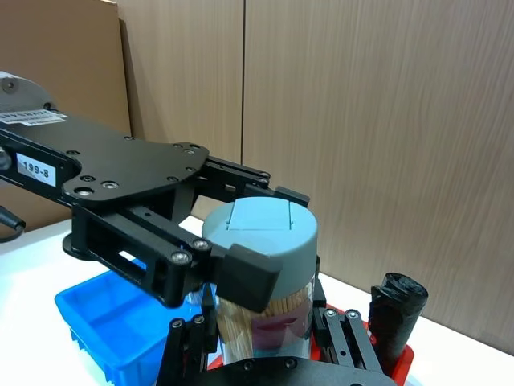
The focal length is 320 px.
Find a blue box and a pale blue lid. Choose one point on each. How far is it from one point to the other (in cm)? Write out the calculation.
Blue box: at (116, 322), depth: about 48.7 cm
Pale blue lid: at (277, 228), depth: about 11.5 cm
Gap across the image: about 29.1 cm
Depth gap = 48.7 - 11.5 = 37.2 cm
Distance = sqrt(gap across the image^2 + depth gap^2) = sqrt(29.1^2 + 37.2^2) = 47.2 cm
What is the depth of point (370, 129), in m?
0.502
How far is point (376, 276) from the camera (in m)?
0.566
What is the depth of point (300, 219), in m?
0.120
